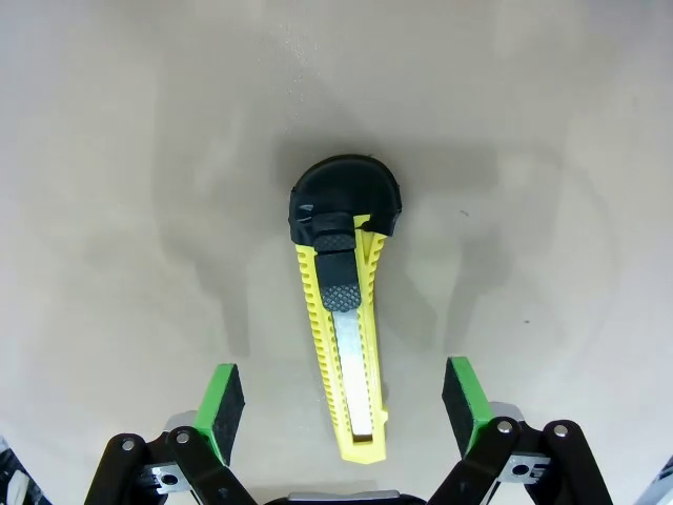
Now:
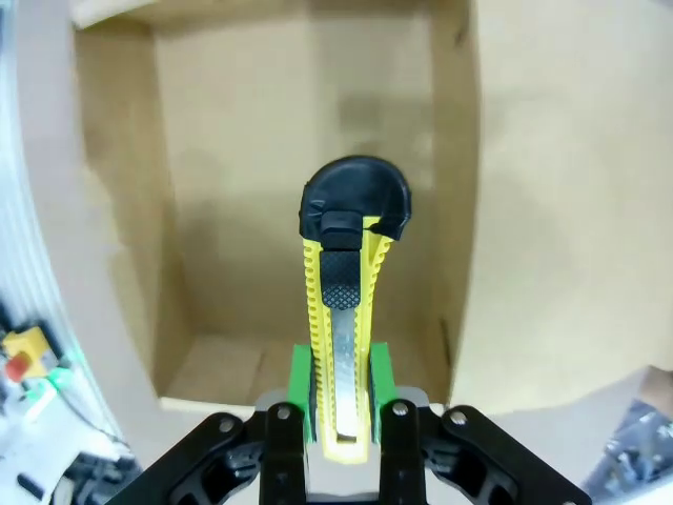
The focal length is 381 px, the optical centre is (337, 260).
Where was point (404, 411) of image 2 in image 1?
on the gripper
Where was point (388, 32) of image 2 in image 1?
out of view
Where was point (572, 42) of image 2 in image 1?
out of view
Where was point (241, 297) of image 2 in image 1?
out of view
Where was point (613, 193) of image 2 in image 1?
out of view
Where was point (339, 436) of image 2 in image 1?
moved
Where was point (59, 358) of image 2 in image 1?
out of view
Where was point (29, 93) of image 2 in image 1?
out of view
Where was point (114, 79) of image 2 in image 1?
out of view
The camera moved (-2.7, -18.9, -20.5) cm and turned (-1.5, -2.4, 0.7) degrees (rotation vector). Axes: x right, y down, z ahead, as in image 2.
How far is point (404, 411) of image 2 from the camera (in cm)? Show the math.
In image 1: it moves with the camera, so can't triangulate
Estimated depth ~ 10.5 cm
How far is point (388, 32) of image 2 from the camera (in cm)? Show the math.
In image 1: out of view, so can't triangulate
Estimated depth ~ 20.0 cm
